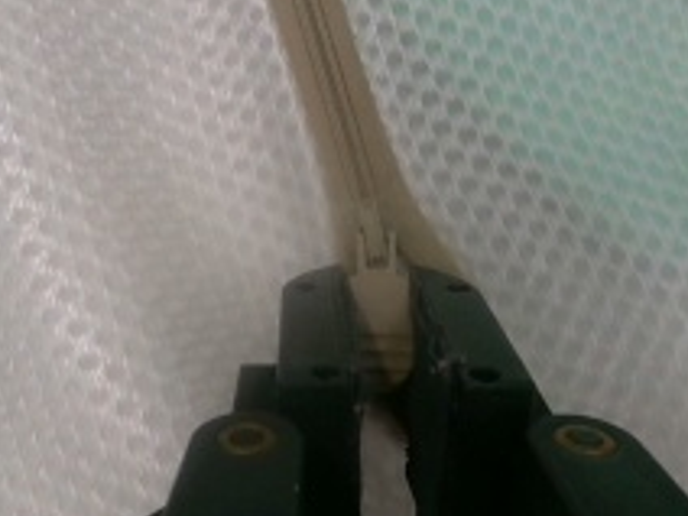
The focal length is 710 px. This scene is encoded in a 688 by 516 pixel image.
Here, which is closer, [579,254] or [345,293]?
[345,293]

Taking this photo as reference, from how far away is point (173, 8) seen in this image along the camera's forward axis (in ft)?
0.438

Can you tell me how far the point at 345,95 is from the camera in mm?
116

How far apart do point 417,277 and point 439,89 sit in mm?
51

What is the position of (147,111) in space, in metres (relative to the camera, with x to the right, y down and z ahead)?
(-0.036, -0.027, 0.130)

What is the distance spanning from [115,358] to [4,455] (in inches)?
0.96

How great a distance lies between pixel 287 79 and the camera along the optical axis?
0.116m

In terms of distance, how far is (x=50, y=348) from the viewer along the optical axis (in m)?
0.116

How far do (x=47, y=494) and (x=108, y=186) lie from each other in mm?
54

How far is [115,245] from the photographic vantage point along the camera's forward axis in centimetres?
12.2

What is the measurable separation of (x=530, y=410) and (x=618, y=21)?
10.1 centimetres

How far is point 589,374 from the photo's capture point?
12.7 cm

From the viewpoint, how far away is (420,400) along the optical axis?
0.086 meters

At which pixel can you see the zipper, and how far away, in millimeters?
[316,56], 117 millimeters

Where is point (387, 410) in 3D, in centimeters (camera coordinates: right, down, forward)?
(0.6, 2.1, 9.7)

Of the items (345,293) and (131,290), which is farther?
(131,290)

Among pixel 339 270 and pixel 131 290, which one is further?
pixel 131 290

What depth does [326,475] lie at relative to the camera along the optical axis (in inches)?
2.94
